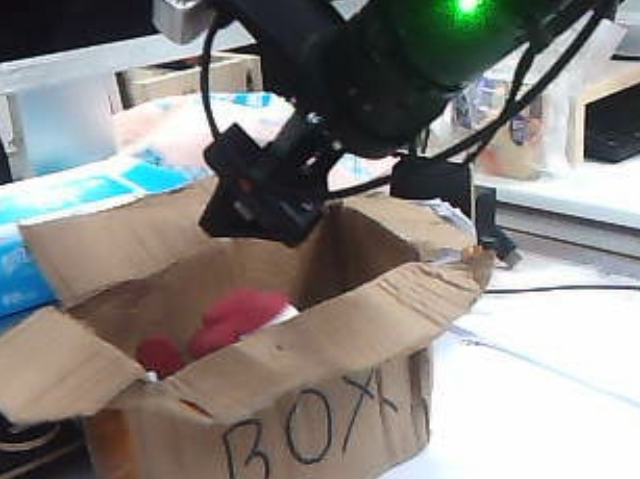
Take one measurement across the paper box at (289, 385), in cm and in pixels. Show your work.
Physical span ~ 24.1 cm
Edges: (53, 308), (427, 430)
Apparent span = sqrt((427 - 53)**2 + (430 - 308)**2) = 393 px
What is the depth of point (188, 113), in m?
0.749
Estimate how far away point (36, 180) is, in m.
0.651
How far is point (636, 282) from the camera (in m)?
0.832
